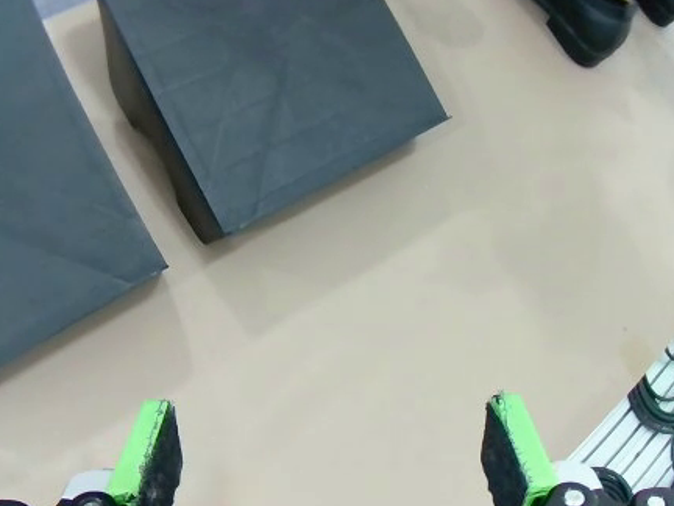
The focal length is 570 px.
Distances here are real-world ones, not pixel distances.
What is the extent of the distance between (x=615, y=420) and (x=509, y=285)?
1.052ft

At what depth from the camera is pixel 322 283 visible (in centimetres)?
45.0

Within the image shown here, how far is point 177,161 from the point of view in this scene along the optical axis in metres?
0.392

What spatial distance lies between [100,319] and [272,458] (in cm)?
16.6

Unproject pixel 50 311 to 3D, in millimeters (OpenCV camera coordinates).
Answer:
(-184, 38, 330)

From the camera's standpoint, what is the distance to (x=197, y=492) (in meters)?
0.379

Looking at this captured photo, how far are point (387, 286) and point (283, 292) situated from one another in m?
0.087

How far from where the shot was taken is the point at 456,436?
1.446 ft

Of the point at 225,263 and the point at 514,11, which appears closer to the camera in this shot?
the point at 225,263

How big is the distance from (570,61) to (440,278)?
13.41 inches

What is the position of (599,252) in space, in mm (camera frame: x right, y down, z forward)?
(269, -1, 536)

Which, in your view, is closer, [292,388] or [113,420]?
[113,420]

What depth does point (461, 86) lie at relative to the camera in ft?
1.798

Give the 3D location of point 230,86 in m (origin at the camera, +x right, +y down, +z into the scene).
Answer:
(-0.076, -0.120, 0.389)

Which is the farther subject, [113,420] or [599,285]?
[599,285]

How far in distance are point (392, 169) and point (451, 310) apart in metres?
0.134

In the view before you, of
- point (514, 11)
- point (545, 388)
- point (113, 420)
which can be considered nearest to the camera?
point (113, 420)

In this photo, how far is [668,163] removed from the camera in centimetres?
60.8

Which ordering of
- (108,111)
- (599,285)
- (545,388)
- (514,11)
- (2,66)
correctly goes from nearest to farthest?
(2,66) < (108,111) < (545,388) < (599,285) < (514,11)

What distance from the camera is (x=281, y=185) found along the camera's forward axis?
399mm

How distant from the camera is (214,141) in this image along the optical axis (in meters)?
0.382

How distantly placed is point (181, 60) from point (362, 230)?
0.202 meters

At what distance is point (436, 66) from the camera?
0.548 metres
